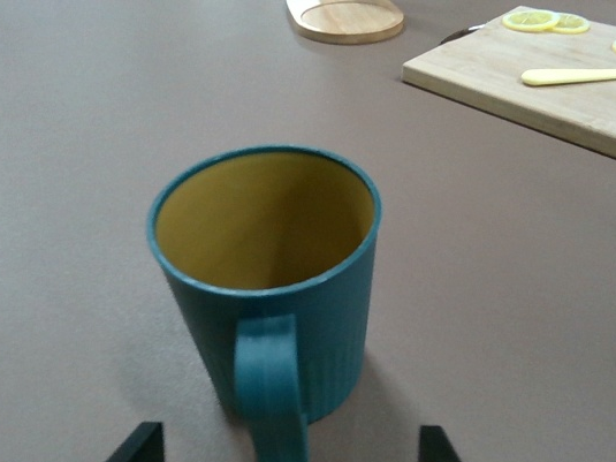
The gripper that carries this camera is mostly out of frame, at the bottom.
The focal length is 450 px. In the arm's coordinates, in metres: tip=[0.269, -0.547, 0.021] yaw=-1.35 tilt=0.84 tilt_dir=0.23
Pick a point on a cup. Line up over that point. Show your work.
Cup: pixel (261, 235)
Where the gripper would land: (292, 450)
Error right in the image ≈ -0.015 m
Error up in the image ≈ 0.092 m
Image right, in the arm's axes = (cos(yaw), sin(yaw)) = (cos(-1.35), sin(-1.35)) = (0.219, -0.976)
Image up, in the arm's axes = (-sin(yaw), cos(yaw)) = (0.976, 0.219)
Move = error right · image right + error up · image up = -0.015 · (0.219, -0.976) + 0.092 · (0.976, 0.219) = (0.087, 0.035) m
Goal = tip + move = (0.269, -0.547) + (0.087, 0.035) = (0.356, -0.512) m
Length of the move = √(0.087² + 0.035²) = 0.094 m
Lined up before moving (within 0.02 m)? 0.094 ≥ 0.02, so no
